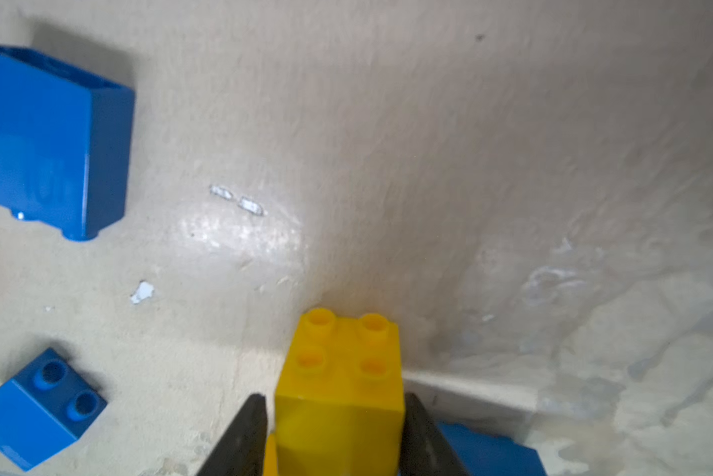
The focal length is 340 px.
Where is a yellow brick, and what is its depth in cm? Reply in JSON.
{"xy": [339, 395], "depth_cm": 8.2}
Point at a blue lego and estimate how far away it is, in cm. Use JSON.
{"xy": [53, 115], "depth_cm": 8.3}
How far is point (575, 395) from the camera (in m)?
0.110
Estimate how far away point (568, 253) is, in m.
0.094
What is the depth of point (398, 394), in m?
0.083
